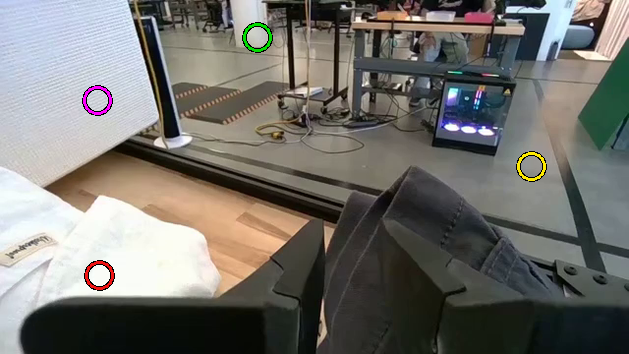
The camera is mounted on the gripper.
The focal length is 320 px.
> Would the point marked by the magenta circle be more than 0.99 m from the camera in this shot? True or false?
False
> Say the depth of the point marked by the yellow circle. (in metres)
2.38 m
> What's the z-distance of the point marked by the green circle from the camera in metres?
5.30 m
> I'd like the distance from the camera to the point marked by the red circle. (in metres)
0.19 m
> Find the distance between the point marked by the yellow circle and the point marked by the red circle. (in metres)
2.80 m
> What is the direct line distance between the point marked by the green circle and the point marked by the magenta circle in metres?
5.43 m
